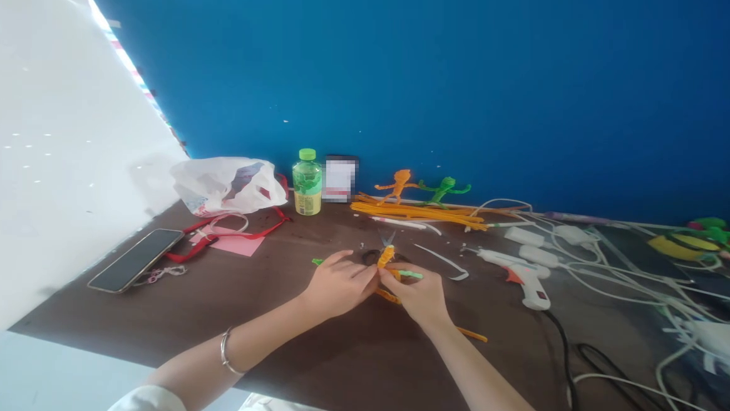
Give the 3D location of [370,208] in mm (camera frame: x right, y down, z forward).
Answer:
(12, 11, 524)

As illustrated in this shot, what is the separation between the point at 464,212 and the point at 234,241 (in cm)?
55.5

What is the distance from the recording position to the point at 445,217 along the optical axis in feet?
1.77

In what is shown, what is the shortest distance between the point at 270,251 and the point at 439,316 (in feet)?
0.97

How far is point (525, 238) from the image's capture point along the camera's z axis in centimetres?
52.6

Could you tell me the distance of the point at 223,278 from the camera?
0.991 feet

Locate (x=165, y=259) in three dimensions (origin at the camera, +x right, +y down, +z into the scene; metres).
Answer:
(-0.374, 0.137, 0.301)

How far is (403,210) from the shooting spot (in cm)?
54.3

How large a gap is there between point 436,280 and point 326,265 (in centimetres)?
14.9

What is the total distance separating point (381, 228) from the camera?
48.8cm

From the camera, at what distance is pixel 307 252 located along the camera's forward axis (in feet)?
1.26

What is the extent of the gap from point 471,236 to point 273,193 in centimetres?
44.7

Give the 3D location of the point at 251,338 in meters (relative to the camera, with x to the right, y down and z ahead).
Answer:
(-0.133, 0.213, 0.216)

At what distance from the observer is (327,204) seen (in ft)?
1.74

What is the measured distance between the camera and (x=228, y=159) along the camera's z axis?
0.34 metres

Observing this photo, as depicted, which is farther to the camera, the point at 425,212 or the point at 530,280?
the point at 425,212

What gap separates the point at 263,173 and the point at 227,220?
198 mm

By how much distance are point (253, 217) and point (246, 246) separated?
0.10m

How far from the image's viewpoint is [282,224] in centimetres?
43.6
